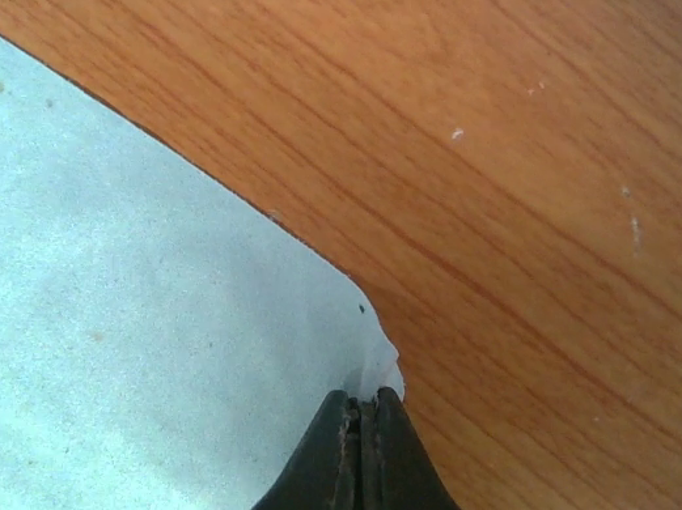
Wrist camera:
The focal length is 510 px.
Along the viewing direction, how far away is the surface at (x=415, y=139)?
The surface at (x=415, y=139) sits about 9.5 centimetres away.
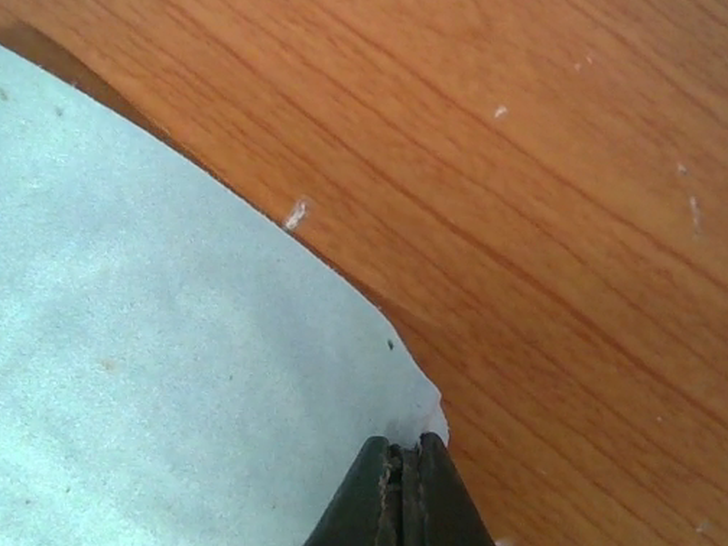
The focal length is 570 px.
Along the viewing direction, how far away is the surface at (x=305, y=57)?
The surface at (x=305, y=57) sits about 10.3 centimetres away.
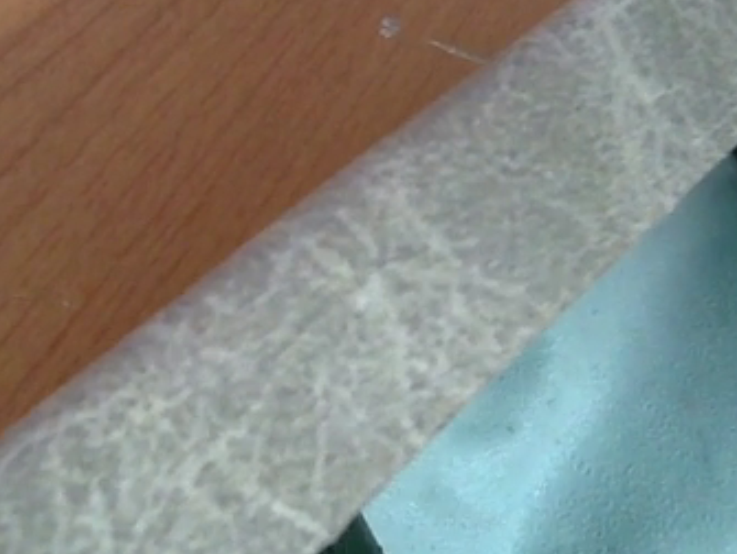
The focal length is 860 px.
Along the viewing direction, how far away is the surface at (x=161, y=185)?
The surface at (x=161, y=185) sits about 14.2 centimetres away.
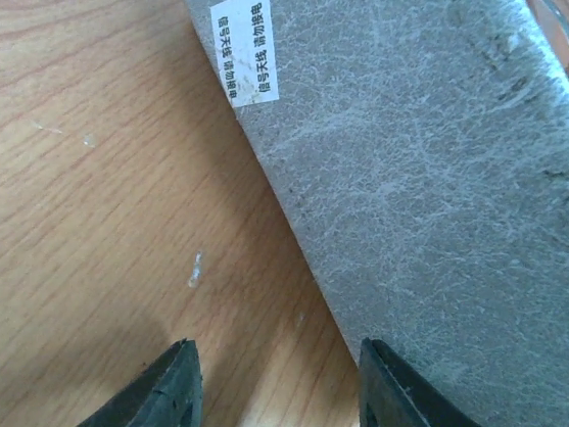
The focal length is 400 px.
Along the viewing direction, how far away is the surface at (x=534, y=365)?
The surface at (x=534, y=365) sits about 7.6 centimetres away.
